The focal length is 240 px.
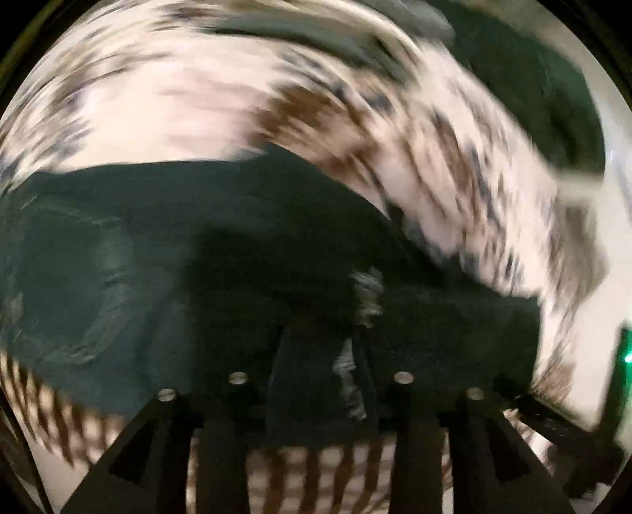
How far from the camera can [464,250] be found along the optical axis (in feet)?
0.84

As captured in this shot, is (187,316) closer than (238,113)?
Yes

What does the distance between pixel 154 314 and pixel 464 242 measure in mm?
324

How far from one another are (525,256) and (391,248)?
33.7 cm

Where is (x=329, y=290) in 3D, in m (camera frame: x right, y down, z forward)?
(0.008, 0.017, 0.178)

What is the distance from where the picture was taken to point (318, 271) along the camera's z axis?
180mm

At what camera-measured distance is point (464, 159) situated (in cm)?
30.3

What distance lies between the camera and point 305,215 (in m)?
0.19

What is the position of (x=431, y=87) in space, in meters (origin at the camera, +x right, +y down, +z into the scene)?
(0.220, -0.352, 0.341)

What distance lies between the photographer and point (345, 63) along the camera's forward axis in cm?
27.1

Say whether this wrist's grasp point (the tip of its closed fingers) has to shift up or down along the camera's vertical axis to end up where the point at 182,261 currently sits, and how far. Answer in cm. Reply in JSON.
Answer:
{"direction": "up", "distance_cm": 3.9}

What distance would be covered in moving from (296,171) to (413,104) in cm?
26.1

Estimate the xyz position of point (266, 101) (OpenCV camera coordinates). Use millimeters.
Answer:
(-56, -175, 209)

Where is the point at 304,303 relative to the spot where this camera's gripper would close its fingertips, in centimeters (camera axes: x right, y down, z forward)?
(-1.0, -0.9, 3.8)

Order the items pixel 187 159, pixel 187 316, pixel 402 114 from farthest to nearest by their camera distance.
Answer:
pixel 402 114 → pixel 187 159 → pixel 187 316

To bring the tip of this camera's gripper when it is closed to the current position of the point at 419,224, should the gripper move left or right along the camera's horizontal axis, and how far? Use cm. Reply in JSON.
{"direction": "right", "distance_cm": 10.6}

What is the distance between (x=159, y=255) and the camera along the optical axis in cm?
14.7

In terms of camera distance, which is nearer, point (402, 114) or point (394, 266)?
point (394, 266)

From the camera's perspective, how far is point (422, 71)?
353mm

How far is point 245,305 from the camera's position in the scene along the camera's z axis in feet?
0.51

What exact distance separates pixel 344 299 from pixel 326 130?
173mm

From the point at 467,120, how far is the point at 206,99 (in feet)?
1.54

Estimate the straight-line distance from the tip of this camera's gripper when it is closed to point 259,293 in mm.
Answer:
54

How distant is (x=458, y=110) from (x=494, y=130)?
16.4cm

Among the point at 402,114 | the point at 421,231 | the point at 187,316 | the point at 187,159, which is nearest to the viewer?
the point at 187,316

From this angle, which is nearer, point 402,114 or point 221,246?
point 221,246

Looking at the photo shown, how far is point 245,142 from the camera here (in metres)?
0.19
